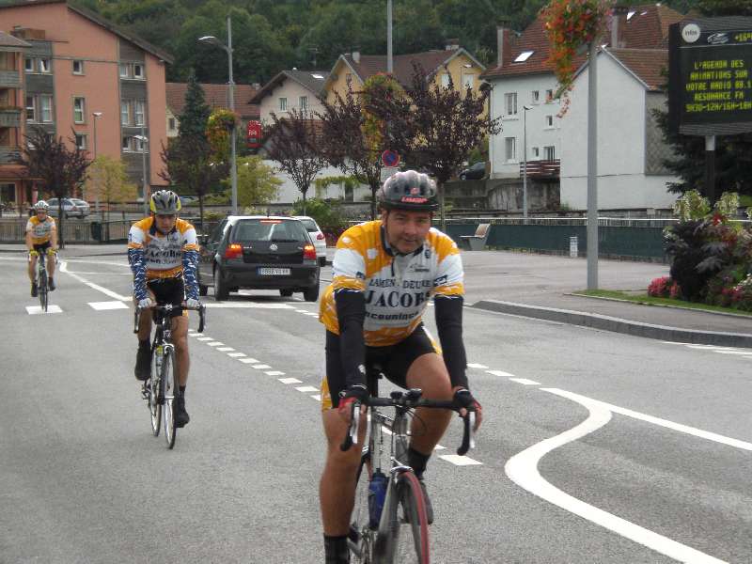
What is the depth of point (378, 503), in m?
5.115
